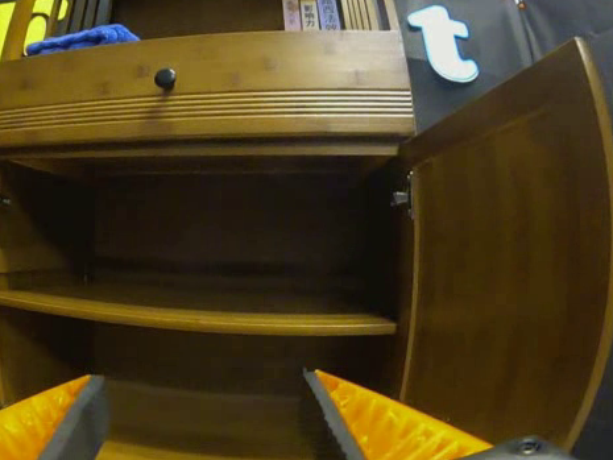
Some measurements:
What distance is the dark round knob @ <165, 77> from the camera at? That's 17.1 in.
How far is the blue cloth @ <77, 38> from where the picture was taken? It's roughly 19.5 in from the lens.
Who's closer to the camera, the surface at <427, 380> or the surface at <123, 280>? The surface at <427, 380>.
